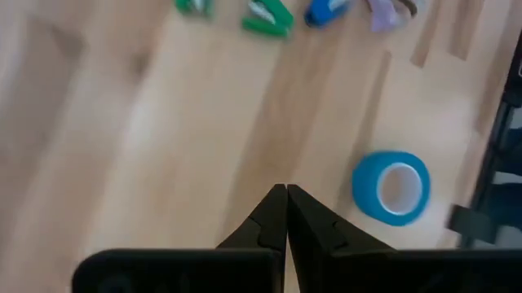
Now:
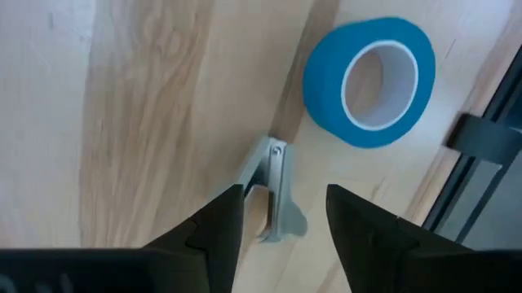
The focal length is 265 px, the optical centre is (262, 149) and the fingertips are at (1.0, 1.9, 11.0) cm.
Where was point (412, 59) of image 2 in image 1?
[416, 173]
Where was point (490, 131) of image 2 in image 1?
[476, 219]
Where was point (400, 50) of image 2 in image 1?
[408, 168]
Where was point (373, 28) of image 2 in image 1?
[392, 158]
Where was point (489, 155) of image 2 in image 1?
[482, 237]
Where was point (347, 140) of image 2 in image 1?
[382, 220]
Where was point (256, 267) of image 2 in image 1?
out of view
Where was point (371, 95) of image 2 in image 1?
[394, 193]
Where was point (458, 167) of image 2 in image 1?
[463, 243]
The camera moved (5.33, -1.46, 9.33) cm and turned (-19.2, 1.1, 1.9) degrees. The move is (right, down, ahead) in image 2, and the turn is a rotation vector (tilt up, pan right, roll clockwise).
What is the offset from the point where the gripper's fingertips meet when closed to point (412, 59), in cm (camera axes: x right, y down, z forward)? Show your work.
Match in image 1: (416, 173)
Lens distortion: small, but the parallax is too slight for a reliable depth
Depth by eye ≈ 12.3 cm
Right of the camera = (x − centre x) × depth ÷ focal length = (412 − 262) × 12.3 ÷ 265 = 7.0 cm
Down from the camera = (y − centre y) × depth ÷ focal length = (59 − 149) × 12.3 ÷ 265 = -4.2 cm
From the fingertips = (right, down, depth) − fingertips = (7.0, -4.2, 12.3) − (1.0, 1.9, 11.0) = (6.0, -6.1, 1.3) cm
Is that point where the fingertips would close? no
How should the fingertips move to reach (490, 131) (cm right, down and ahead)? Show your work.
Match in image 1: (476, 219)
Lens distortion: small
Corrected for the turn = (476, 219) rotated by (19.2, -1.1, -1.9) degrees = (463, 122)
Parallax in x = 463 − 490 = -27 px
Pixels from centre = 463 − 262 = 201 px
Depth = (focal length × move right − pixels from centre × move ahead) ÷ parallax = (265 × 5.33 − 201 × 9.33) ÷ (-27) = (1412.45 − 1875.33) ÷ (-27) = -462.88 ÷ (-27) = 17.1 cm
Right of the camera ≈ 14.9 cm
Down from the camera ≈ -1.2 cm
From the fingertips = (right, down, depth) − fingertips = (14.9, -1.2, 17.1) − (1.0, 1.9, 11.0) = (13.9, -3.1, 6.1) cm
Is that point where the fingertips would close? no
